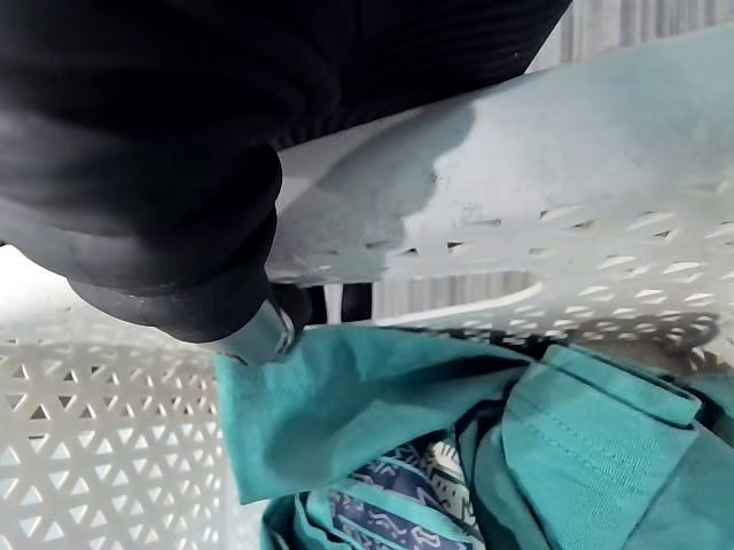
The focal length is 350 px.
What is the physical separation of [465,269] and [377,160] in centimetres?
3.9

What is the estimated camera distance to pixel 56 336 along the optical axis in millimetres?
139

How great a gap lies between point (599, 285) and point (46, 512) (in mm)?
224

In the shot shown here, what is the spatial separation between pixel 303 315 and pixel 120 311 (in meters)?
0.061

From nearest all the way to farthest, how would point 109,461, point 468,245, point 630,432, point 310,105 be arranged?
point 310,105 → point 468,245 → point 630,432 → point 109,461

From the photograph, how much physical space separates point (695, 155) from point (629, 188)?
0.011 meters

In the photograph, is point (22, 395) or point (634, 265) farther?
point (22, 395)

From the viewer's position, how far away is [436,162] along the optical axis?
0.224 feet

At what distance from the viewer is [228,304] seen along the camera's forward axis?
70 mm

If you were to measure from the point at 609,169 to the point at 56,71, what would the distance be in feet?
0.258

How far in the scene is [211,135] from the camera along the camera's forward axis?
0.145 feet

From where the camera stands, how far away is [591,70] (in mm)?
58

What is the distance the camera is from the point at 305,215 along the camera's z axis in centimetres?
7.8

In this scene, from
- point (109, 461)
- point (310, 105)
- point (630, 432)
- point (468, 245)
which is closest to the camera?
point (310, 105)

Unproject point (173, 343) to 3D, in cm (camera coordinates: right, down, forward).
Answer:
(-9.1, 2.6, 17.3)

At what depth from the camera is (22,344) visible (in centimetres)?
13.8

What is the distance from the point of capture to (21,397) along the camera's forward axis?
14.1cm

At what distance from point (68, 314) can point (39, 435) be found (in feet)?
0.237

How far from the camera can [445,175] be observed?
2.71 inches

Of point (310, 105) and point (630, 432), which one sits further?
point (630, 432)

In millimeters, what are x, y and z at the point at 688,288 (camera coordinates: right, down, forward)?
(102, -1, 106)

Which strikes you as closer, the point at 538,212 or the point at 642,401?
the point at 538,212

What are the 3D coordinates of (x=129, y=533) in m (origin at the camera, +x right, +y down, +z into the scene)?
(-0.110, 0.117, 0.168)
